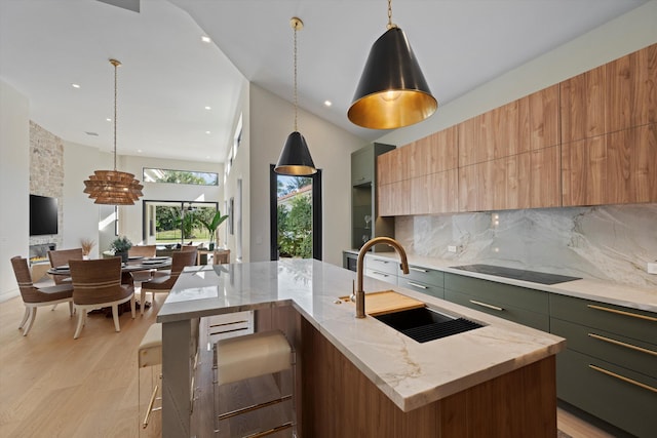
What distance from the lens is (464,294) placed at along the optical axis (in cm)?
247

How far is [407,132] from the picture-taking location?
4.00 m

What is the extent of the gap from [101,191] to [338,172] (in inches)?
138

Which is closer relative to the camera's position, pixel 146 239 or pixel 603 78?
pixel 603 78

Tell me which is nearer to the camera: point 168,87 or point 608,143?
point 608,143

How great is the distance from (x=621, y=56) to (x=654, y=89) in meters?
0.42

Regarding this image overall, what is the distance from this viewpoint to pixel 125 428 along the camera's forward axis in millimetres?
1756

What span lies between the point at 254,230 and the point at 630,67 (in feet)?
12.8

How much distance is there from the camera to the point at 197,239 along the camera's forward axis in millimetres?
10039

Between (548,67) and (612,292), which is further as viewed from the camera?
(548,67)

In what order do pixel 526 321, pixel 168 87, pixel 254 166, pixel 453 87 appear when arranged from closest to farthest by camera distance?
pixel 526 321, pixel 453 87, pixel 254 166, pixel 168 87

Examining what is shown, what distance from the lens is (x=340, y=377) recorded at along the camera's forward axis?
126 centimetres

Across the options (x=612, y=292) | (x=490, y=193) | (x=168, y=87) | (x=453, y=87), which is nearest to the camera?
(x=612, y=292)

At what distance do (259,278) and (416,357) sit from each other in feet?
4.70

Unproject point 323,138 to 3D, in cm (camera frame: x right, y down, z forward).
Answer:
(-8, -133, 447)

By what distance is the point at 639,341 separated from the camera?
1.47 metres

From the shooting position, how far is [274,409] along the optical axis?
1935mm

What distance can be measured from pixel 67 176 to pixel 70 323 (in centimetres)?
613

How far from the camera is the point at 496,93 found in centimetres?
277

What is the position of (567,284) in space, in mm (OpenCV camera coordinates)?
(1680, 463, 1896)

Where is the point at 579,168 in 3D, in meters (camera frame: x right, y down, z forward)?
(1.77, -0.35, 1.90)

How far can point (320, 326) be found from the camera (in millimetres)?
1098

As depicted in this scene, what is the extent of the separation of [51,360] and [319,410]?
2.90 m
